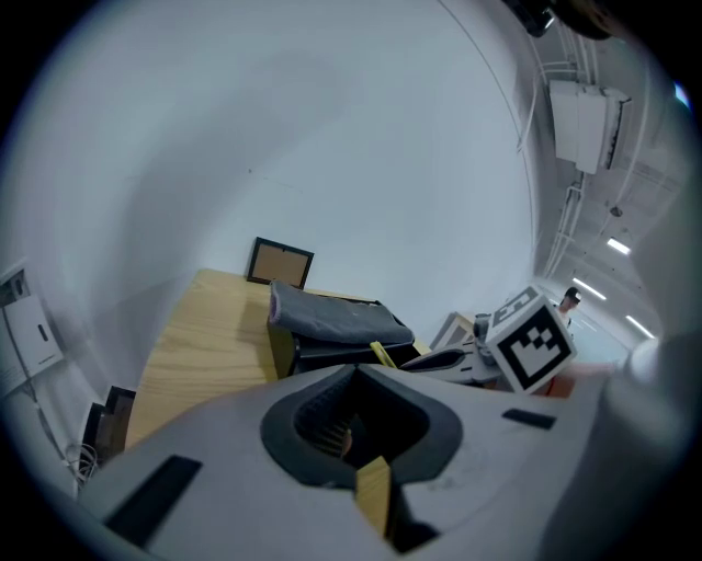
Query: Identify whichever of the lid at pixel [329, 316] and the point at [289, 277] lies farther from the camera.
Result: the point at [289, 277]
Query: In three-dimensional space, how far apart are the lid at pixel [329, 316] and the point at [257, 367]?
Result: 128 mm
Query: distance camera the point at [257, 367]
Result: 195 mm
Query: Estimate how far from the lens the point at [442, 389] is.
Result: 64 mm
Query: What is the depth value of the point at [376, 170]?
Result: 413 mm
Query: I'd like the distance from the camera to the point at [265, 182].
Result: 312 mm
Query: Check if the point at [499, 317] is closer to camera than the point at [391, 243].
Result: yes
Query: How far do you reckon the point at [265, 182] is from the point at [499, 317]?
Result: 460 mm
